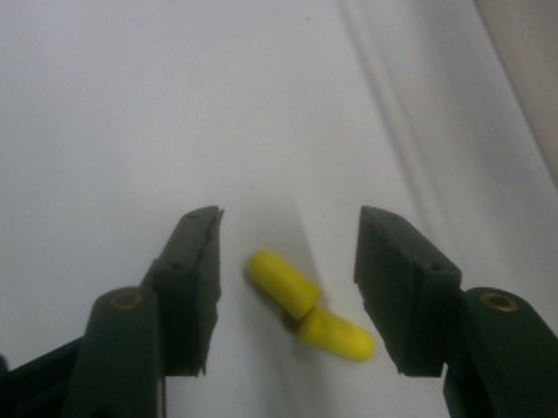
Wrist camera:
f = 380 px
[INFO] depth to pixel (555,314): 15 cm
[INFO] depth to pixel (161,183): 13 cm
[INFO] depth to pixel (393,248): 8 cm
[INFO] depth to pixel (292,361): 13 cm
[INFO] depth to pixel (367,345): 12 cm
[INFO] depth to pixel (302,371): 13 cm
